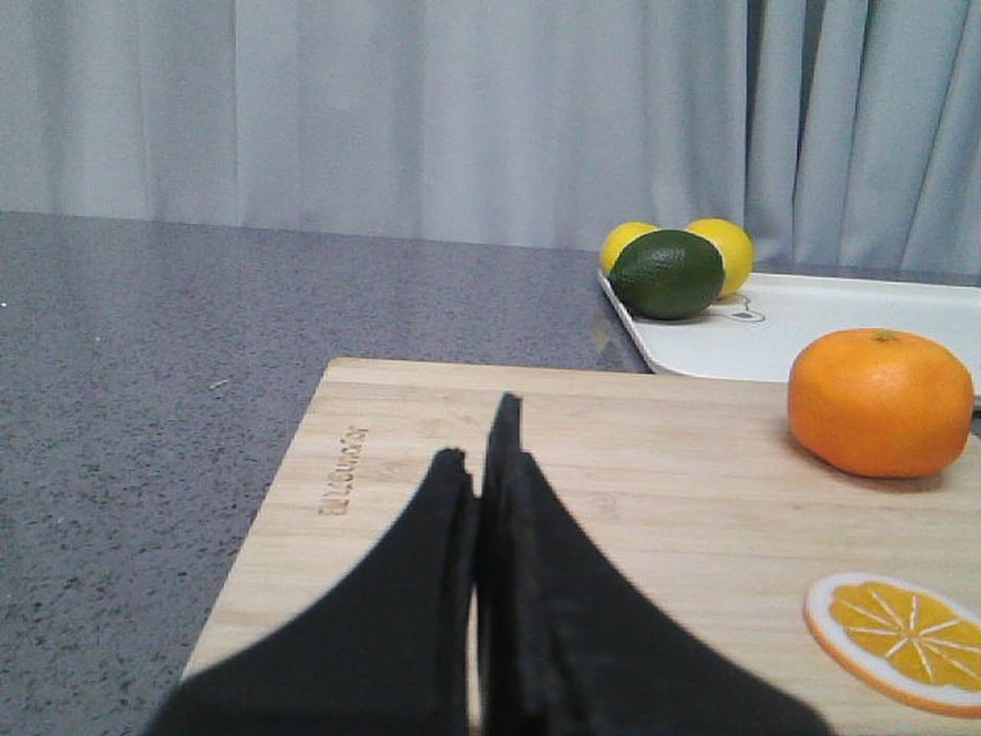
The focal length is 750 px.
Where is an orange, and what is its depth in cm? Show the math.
Position in the image: (880, 404)
Edges: (881, 328), (881, 477)
Size in the image = 477 − 328 = 149 px
Physical size ≈ 6.6 cm
Distance = focal length × physical size ÷ size in the image = 750 × 6.6 ÷ 149 = 33.2 cm
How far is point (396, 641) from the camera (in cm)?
6.7
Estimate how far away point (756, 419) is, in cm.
37.6
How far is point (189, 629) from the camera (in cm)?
23.4
